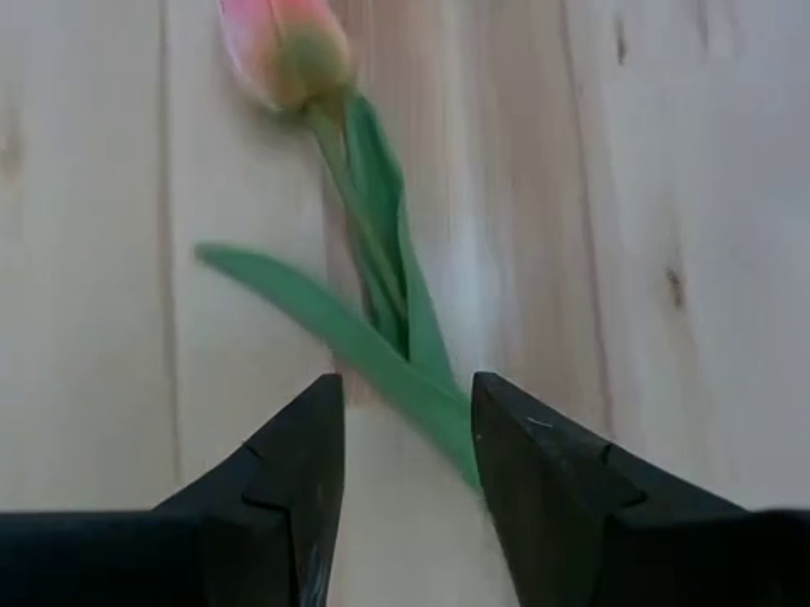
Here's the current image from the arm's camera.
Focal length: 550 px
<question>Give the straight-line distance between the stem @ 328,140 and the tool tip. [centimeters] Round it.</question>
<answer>9 cm</answer>
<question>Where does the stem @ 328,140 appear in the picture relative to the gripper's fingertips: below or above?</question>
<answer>above</answer>
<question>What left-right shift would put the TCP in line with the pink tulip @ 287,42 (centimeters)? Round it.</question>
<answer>left by 3 cm</answer>
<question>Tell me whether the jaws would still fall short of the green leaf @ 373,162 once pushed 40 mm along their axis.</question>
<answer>yep</answer>
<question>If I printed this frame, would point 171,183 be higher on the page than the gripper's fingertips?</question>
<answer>yep</answer>
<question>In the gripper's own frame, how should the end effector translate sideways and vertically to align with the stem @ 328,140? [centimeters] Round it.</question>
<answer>left by 2 cm and up by 4 cm</answer>
